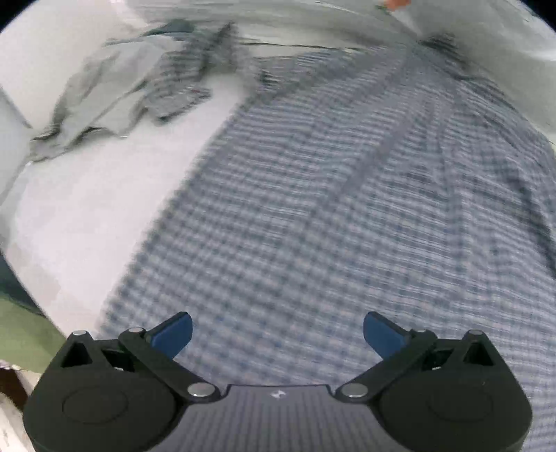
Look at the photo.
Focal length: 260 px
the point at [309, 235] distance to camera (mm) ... 235
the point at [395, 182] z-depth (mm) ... 250
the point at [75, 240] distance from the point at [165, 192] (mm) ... 148
